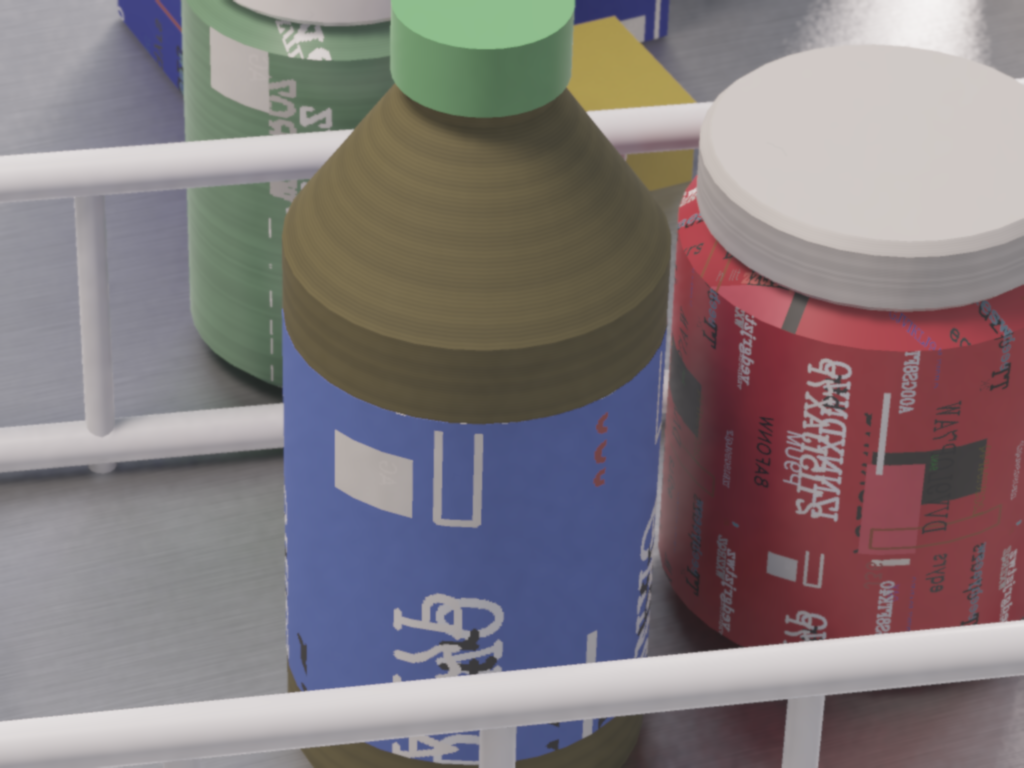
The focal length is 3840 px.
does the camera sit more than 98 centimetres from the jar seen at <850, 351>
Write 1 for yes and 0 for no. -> 0
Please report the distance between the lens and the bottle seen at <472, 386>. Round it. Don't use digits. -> Sixty-three centimetres.
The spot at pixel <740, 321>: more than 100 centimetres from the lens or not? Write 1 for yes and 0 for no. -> 0
